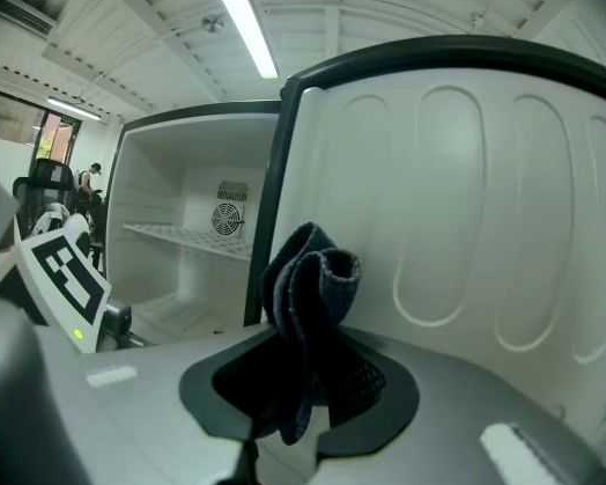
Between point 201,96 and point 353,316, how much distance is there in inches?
143.07

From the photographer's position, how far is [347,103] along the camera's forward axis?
113 mm

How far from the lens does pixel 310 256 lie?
0.09m

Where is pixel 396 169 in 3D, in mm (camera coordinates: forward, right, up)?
(97, 58, 45)

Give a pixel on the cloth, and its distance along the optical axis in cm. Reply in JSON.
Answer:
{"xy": [308, 281], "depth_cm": 8.8}

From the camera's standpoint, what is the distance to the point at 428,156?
0.09 m

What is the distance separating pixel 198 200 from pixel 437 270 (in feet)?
1.75

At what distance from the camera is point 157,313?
0.35 meters

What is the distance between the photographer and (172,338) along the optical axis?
293 mm

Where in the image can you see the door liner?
(486, 223)

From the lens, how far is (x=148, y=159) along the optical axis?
0.31 m

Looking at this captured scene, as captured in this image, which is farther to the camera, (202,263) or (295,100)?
(202,263)

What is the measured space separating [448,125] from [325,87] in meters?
0.10

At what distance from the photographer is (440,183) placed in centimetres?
8.2

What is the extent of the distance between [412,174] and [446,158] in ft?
0.08

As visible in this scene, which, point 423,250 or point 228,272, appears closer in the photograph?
point 423,250

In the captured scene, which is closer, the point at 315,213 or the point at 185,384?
the point at 185,384

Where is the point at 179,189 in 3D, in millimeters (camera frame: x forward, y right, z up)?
(432, -356, 152)

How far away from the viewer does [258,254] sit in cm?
15.1
